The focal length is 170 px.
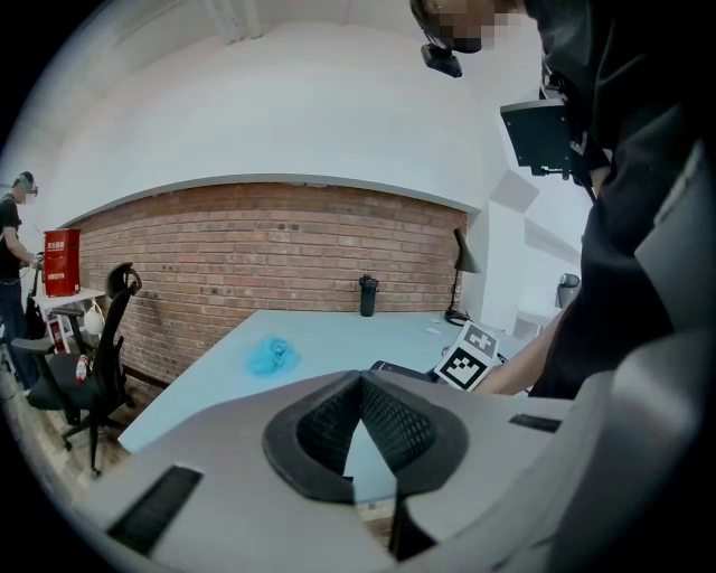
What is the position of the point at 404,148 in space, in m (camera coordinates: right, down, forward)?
(0.238, -0.703, 0.711)

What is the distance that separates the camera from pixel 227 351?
0.413m

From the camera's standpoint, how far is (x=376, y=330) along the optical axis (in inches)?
27.35

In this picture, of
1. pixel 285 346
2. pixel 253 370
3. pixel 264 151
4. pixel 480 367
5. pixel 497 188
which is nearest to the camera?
pixel 480 367

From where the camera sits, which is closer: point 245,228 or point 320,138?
point 320,138

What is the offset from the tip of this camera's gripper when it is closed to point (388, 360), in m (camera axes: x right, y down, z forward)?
(0.082, 0.169, 0.357)

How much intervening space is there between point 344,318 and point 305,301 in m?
0.226

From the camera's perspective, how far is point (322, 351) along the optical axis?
499mm

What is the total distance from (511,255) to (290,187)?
138.2 cm

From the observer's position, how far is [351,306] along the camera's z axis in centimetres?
92.2

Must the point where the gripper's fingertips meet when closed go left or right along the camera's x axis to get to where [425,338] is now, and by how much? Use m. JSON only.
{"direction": "right", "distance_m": 0.261}

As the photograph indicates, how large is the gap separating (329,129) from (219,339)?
1270 mm

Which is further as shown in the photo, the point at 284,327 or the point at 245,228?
the point at 245,228

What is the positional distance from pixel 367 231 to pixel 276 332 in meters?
0.660

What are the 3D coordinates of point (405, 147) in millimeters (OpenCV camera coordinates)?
(245, -711, 710)

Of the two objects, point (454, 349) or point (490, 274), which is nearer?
point (454, 349)

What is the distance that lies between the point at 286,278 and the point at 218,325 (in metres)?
0.502

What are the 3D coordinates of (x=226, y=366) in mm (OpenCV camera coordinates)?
(-342, 212, 350)

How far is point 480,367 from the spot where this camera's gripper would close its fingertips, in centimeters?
19.0

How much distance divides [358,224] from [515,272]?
3.495 ft

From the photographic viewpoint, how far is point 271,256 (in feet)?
2.645

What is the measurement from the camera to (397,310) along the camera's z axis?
3.211 feet

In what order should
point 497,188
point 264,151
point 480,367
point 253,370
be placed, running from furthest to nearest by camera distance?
point 497,188 → point 264,151 → point 253,370 → point 480,367

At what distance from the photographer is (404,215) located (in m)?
0.908

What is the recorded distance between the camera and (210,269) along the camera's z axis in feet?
2.447

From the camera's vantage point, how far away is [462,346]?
0.684 feet

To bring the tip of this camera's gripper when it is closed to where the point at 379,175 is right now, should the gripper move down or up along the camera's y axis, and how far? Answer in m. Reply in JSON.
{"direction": "up", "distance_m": 0.575}
